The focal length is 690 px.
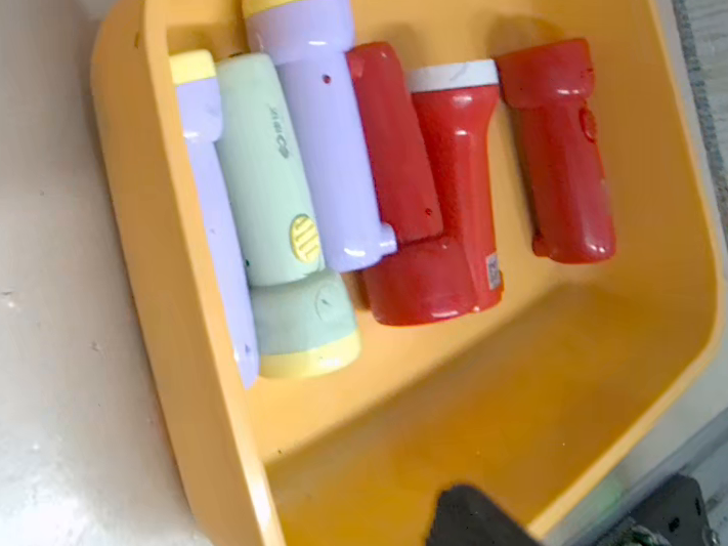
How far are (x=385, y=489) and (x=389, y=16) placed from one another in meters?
0.22

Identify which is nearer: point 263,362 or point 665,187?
point 263,362

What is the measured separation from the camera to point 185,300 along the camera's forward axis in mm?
221

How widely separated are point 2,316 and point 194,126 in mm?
95

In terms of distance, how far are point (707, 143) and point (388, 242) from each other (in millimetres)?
522

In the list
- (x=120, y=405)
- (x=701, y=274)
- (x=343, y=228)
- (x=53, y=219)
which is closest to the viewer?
(x=53, y=219)

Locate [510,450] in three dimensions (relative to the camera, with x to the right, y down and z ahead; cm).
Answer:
(5.8, 7.2, 37.6)

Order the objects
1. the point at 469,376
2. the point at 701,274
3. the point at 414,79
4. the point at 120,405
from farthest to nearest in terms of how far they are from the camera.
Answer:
the point at 701,274
the point at 469,376
the point at 414,79
the point at 120,405

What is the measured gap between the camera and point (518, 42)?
1.546ft

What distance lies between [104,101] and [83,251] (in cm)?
5.6

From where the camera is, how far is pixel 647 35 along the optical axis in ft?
1.52

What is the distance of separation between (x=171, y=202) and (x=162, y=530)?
135 millimetres

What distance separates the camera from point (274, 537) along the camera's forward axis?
0.23 meters

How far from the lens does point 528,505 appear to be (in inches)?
13.38

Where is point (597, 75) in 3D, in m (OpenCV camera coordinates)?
(0.136, -0.118, 0.489)

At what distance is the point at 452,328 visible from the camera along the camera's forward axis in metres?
0.42

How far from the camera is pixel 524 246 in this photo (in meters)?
0.47

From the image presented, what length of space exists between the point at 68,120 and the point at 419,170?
0.528 feet

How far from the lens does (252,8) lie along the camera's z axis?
28.8cm

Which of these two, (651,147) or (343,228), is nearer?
(343,228)

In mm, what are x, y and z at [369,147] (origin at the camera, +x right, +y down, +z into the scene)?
(1, -52, 322)

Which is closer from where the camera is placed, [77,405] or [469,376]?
[77,405]

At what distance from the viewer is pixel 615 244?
463mm
